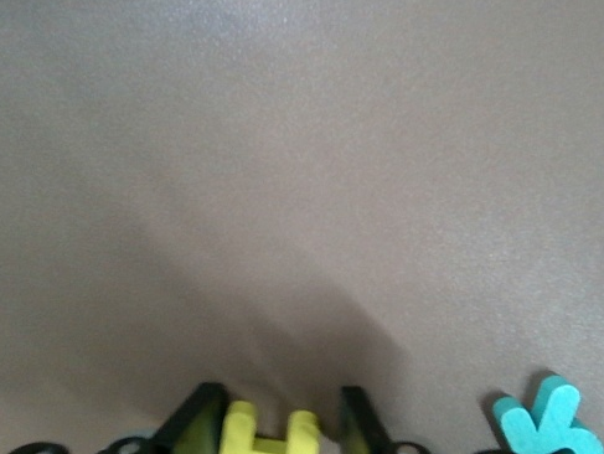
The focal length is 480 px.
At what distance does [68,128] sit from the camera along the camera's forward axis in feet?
0.472

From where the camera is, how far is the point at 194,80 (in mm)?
141

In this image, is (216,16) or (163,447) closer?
(163,447)

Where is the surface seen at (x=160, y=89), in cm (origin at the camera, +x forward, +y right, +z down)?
(14.2, -4.1, -4.0)

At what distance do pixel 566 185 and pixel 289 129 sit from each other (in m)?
0.084

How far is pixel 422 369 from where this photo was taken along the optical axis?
0.488 ft

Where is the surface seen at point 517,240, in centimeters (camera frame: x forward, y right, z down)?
(14.4, 6.5, 0.4)

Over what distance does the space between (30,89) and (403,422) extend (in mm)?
153

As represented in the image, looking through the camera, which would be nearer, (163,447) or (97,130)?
(163,447)

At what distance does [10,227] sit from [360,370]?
11.6cm

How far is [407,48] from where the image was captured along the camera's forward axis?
13.9 centimetres

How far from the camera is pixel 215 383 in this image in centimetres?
15.1

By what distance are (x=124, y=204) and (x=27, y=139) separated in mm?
34

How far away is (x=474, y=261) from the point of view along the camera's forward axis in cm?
14.5

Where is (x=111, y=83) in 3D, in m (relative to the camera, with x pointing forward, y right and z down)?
(0.142, -0.056, -0.042)

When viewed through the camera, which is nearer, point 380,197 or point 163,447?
point 163,447

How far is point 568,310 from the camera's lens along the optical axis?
5.73 inches

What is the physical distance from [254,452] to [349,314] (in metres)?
0.051

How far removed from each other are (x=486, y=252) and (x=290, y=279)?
0.060 meters

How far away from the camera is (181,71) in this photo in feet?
0.463

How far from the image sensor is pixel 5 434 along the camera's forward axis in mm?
155
